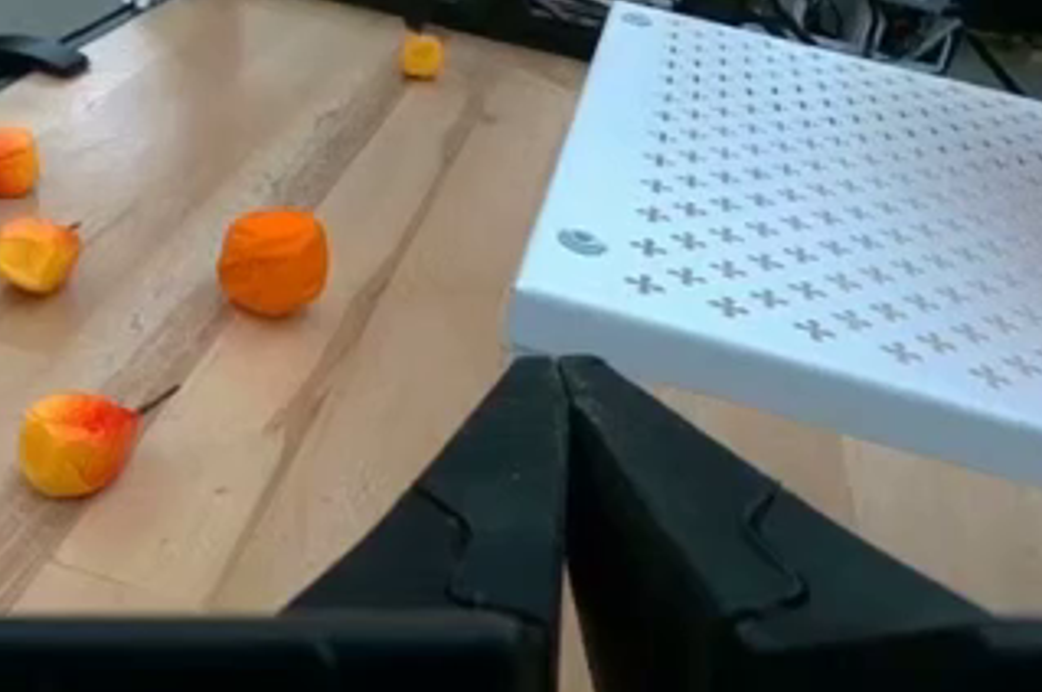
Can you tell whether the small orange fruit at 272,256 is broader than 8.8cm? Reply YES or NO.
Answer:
NO
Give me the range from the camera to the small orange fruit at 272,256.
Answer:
39.1cm from the camera.
